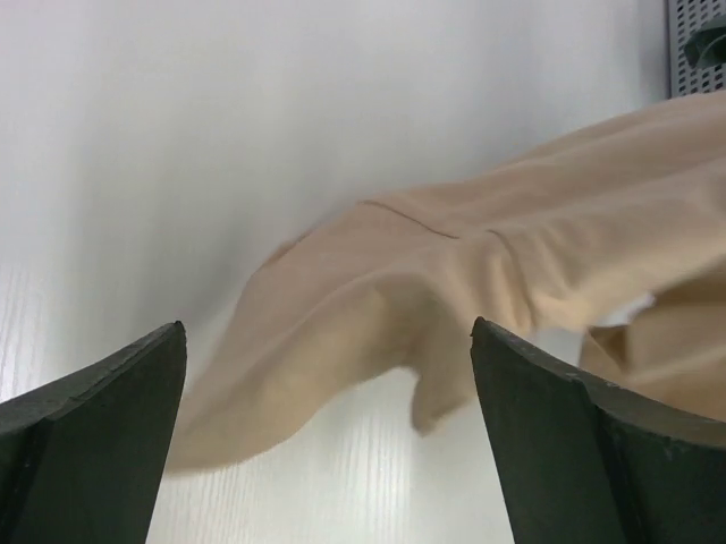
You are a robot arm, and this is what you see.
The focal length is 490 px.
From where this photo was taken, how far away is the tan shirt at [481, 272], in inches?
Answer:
About 8.7 inches
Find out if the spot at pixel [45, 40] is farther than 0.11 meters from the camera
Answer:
Yes
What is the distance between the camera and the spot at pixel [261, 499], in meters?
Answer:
About 0.292 meters
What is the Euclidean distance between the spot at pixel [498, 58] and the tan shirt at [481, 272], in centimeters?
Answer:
About 30.8 centimeters
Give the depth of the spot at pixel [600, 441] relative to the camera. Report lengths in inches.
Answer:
About 3.2 inches
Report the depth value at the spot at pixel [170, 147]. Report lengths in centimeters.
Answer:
About 28.7 centimeters
